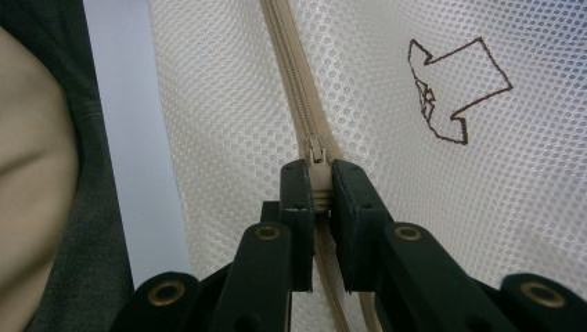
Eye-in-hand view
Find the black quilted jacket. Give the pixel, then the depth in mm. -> No black quilted jacket in view, so I can't say.
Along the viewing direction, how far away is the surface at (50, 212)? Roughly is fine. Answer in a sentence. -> The estimated depth of the surface at (50, 212) from the camera is 210 mm.
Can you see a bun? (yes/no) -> no
